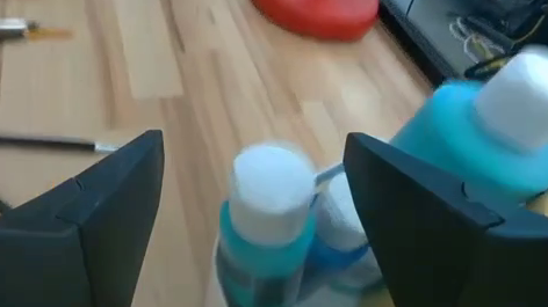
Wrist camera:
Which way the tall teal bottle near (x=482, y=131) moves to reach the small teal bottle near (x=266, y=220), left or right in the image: left.
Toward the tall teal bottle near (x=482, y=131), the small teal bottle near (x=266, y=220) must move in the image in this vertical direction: up.
